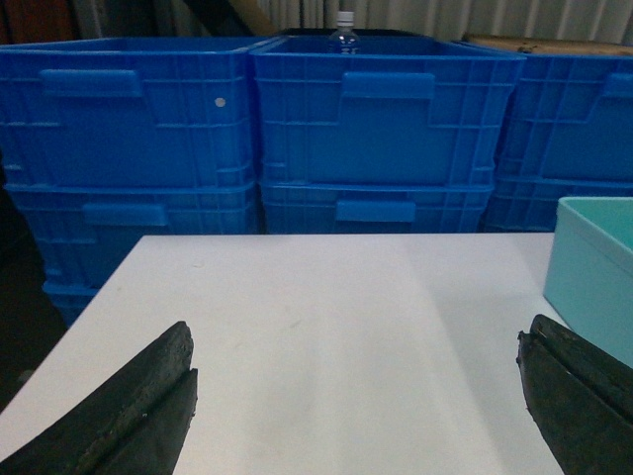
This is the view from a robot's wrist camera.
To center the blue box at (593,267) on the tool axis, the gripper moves 8.3 in to the right and 4.3 in down.
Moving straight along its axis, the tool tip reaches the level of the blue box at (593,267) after 7.7 in.
